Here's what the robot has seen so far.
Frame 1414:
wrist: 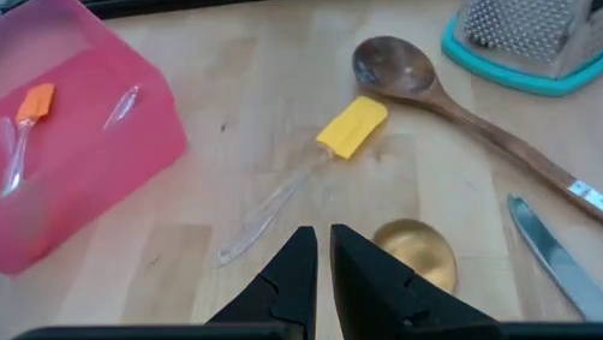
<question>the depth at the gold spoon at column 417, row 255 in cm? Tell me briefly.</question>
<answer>Depth: 20.8 centimeters.</answer>
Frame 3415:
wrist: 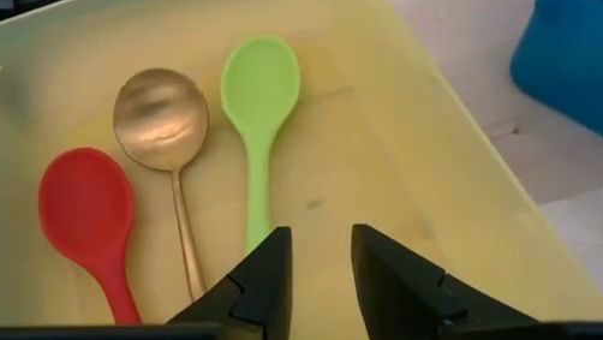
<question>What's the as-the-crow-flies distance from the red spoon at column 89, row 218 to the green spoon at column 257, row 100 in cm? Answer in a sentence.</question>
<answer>I get 9.5 centimeters.</answer>
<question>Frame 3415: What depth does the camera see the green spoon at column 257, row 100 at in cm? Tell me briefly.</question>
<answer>Around 19.0 centimeters.</answer>
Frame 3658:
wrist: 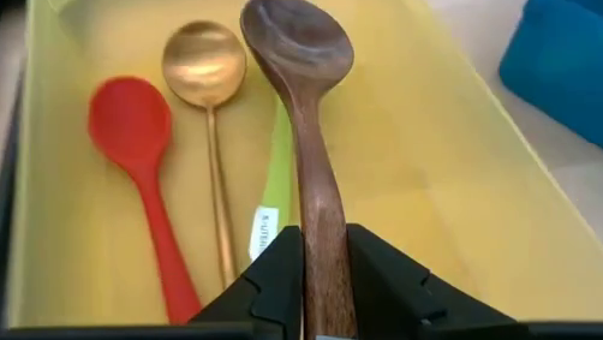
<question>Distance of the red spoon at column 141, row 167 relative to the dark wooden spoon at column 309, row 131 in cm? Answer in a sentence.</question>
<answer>That's roughly 10.4 centimeters.</answer>
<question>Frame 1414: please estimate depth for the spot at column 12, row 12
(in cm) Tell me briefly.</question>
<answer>Roughly 37.5 centimeters.</answer>
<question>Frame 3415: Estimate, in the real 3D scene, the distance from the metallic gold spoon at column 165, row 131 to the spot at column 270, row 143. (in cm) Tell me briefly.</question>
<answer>Estimated: 5.5 centimeters.</answer>
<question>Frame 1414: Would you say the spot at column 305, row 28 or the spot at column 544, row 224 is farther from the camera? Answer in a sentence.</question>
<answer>That would be the spot at column 305, row 28.</answer>
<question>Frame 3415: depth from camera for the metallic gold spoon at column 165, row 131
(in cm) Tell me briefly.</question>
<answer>Roughly 19.1 centimeters from the viewpoint.</answer>
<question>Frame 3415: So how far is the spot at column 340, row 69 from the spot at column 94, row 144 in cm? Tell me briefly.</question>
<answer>About 14.0 centimeters.</answer>
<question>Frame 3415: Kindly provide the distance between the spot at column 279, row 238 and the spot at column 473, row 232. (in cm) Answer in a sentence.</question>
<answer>My estimate is 11.7 centimeters.</answer>
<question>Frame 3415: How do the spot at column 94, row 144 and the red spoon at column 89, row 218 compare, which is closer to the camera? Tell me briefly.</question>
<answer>Looks like the red spoon at column 89, row 218.</answer>
